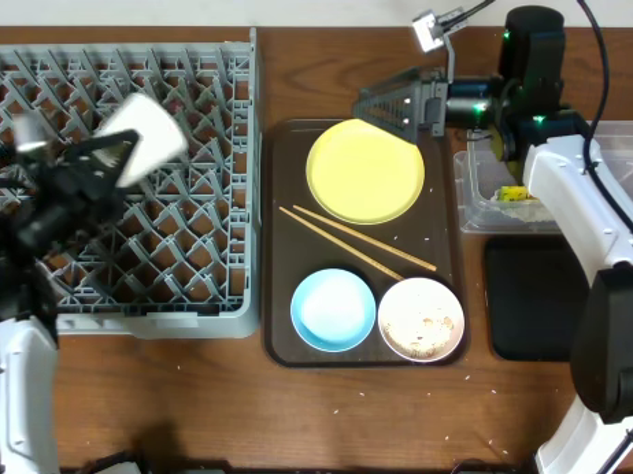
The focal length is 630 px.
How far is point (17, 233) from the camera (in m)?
0.610
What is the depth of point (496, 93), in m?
0.691
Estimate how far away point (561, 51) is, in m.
0.614
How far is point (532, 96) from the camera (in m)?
0.647
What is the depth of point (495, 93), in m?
0.686
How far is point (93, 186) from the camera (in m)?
0.612
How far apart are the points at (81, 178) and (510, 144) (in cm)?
42.8
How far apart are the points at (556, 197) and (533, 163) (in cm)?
4.5
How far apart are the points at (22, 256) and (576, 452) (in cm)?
56.8
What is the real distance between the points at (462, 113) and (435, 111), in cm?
4.0
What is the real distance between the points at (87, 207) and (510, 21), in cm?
46.3
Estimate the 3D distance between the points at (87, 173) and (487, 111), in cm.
42.8
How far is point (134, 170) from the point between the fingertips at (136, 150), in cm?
3.2
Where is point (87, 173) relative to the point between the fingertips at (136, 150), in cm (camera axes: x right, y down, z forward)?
-3.4, 3.2, -5.9
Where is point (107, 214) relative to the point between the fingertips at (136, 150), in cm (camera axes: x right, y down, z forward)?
-3.4, 7.0, 1.0
